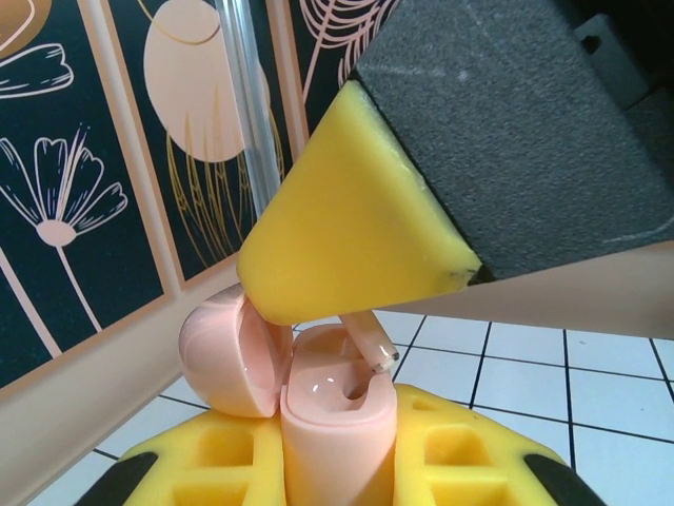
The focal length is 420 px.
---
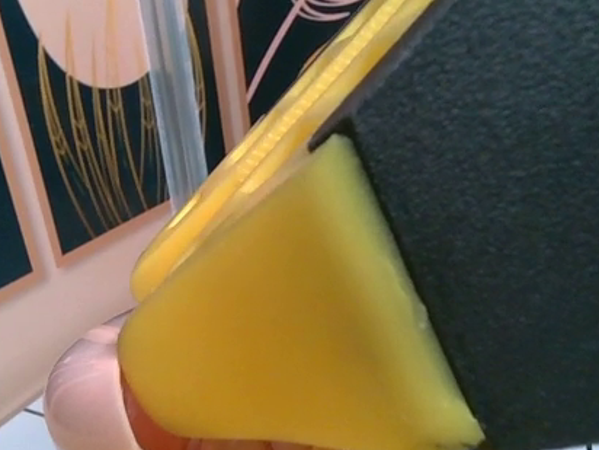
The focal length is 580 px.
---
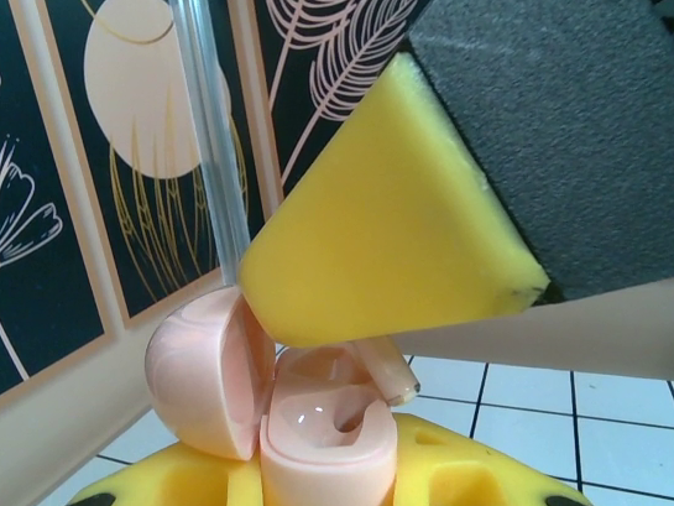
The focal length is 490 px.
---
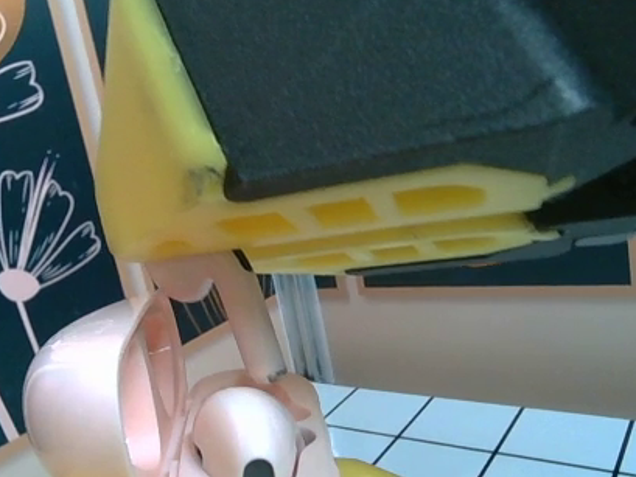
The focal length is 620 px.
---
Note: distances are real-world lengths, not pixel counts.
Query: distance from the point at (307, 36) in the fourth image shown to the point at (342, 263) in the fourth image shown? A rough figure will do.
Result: 5 cm.
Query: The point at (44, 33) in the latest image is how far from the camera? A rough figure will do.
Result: 58 cm.
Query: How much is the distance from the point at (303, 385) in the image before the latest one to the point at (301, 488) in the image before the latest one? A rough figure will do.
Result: 2 cm.
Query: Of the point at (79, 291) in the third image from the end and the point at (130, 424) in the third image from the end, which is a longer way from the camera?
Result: The point at (79, 291) in the third image from the end.
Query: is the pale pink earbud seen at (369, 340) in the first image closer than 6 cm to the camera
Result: Nope.
